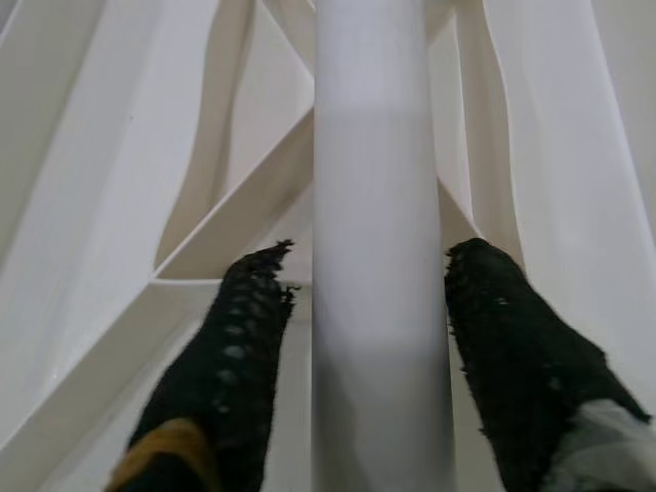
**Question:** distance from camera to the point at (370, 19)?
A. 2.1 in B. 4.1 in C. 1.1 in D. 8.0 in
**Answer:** B.

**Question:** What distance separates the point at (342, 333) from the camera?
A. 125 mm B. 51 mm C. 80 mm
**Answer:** C.

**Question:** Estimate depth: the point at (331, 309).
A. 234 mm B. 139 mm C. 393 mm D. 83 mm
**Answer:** D.

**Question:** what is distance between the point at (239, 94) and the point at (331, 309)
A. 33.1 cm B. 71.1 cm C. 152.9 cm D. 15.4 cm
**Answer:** D.

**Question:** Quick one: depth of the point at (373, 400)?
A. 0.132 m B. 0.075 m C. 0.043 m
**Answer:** B.

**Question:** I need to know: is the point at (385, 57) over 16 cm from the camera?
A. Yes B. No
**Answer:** B.

